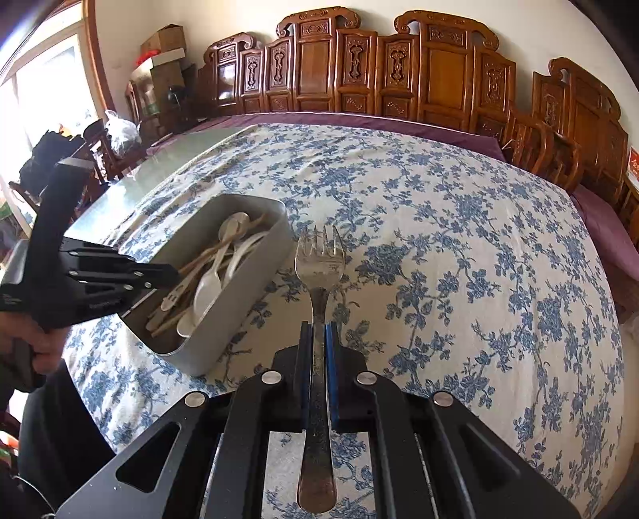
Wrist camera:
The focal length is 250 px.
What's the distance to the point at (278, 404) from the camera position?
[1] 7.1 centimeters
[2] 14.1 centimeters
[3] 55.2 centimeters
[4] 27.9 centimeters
[1]
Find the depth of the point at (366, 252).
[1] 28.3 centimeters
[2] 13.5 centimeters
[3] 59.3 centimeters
[1]
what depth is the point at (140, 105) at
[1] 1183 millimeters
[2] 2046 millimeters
[1]
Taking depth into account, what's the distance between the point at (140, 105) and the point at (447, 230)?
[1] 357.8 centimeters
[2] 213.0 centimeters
[2]
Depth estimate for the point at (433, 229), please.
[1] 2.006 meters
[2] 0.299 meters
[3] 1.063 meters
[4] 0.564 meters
[2]
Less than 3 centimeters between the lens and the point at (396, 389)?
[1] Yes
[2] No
[2]
